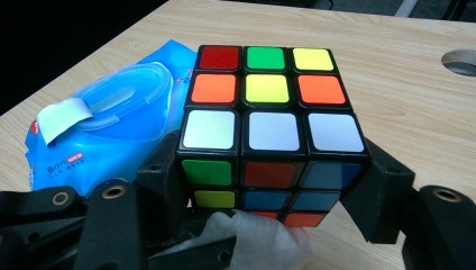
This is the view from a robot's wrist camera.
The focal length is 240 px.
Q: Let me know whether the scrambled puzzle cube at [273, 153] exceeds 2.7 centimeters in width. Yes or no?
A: yes
